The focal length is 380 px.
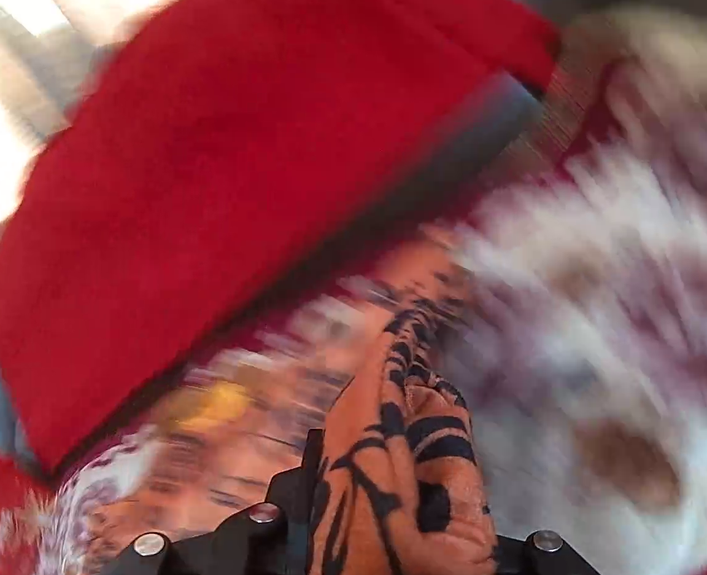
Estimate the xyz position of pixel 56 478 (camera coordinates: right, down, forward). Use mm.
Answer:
(-677, 407, 567)

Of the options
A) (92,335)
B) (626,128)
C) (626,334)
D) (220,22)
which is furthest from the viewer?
(92,335)

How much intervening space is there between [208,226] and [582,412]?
440mm

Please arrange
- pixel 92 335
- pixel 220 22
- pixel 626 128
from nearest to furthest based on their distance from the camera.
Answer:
pixel 626 128 < pixel 220 22 < pixel 92 335

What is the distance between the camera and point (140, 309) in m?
0.48

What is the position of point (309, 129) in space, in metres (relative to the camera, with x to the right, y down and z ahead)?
(-0.050, -0.185, 0.407)

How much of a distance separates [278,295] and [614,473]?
1.297 ft

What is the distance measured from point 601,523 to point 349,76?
0.45 meters

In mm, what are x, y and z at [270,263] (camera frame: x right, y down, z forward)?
(-100, -30, 446)

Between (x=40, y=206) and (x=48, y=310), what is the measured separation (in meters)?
0.19

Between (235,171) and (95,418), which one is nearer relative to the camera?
(235,171)

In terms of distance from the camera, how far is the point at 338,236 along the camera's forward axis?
0.43 metres

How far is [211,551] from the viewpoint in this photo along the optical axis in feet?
0.20

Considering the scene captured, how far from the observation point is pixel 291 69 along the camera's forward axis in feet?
1.29

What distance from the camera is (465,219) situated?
0.35m

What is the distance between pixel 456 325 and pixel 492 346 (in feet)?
0.10

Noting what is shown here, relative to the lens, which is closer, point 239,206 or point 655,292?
point 655,292

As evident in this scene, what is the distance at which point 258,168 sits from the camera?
42.4 centimetres

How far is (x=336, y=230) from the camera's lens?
0.43 meters

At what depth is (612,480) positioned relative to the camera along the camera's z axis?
12.5 centimetres

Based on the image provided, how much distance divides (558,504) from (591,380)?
69 millimetres

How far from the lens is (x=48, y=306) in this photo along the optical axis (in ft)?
1.67

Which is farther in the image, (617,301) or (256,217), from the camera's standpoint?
(256,217)
